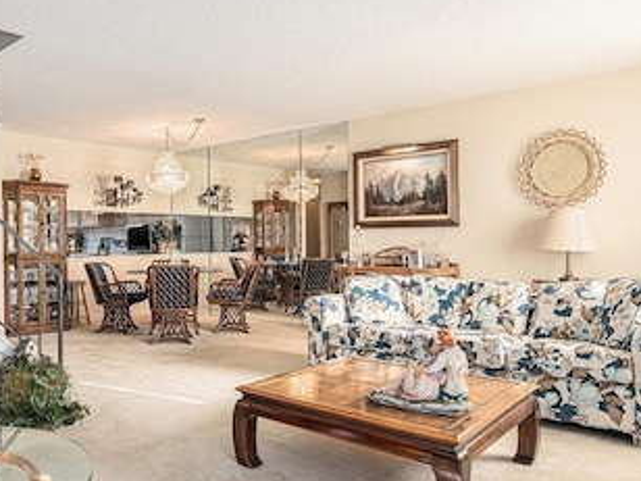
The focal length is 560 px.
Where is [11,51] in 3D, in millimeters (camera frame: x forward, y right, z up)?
(4039, -2432, 1508)

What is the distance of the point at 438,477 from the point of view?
244 cm

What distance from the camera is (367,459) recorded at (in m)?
3.20

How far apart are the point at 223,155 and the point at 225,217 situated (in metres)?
1.24

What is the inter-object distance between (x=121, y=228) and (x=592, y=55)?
640 cm

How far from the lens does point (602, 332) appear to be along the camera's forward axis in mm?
4395

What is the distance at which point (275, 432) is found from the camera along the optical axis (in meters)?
3.54

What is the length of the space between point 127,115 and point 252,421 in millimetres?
4667

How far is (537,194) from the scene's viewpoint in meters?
6.26

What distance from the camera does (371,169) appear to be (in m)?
7.20

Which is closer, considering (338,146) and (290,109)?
(290,109)

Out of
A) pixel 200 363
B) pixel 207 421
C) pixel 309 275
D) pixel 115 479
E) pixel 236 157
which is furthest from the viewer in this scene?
pixel 236 157

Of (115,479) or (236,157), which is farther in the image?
(236,157)

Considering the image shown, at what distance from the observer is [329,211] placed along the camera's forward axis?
13.1 m

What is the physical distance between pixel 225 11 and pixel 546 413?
10.9ft

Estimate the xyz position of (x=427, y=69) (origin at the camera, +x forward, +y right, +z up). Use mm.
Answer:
(5337, 861, 1493)

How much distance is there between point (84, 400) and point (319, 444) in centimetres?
179

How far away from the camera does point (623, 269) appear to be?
595cm

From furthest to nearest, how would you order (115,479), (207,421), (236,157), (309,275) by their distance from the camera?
(236,157)
(309,275)
(207,421)
(115,479)

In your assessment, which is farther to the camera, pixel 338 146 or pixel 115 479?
pixel 338 146

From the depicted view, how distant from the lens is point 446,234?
6.79 metres

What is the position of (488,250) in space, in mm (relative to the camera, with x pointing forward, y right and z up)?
(6545, 1655, -115)

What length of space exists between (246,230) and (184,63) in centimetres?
688
